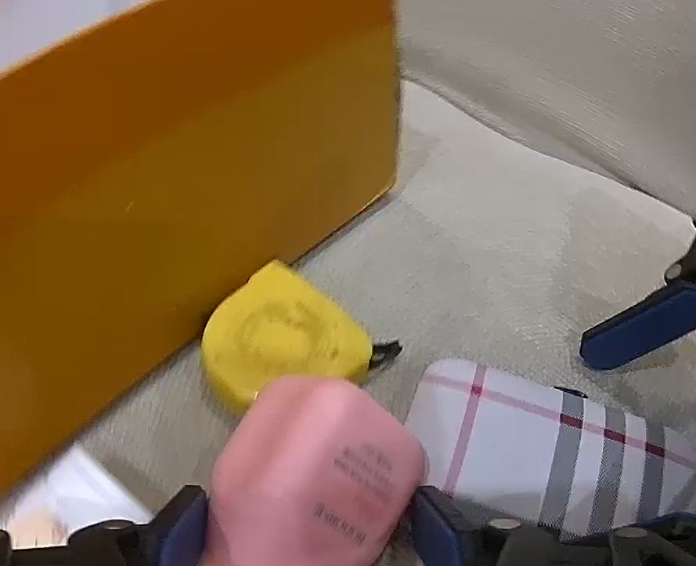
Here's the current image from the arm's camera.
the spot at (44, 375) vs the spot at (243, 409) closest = The spot at (44, 375)
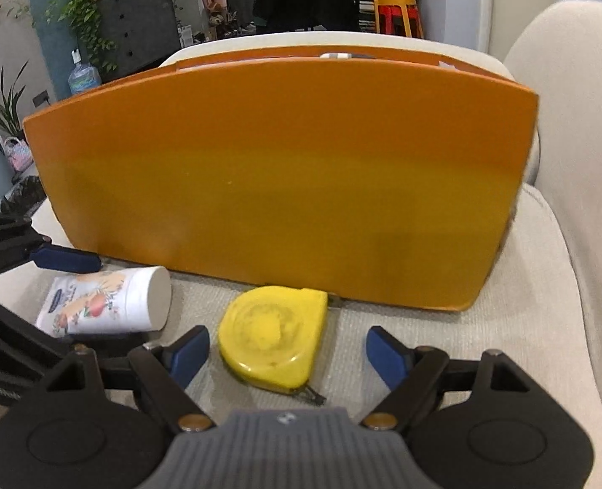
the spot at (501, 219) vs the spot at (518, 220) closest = The spot at (501, 219)
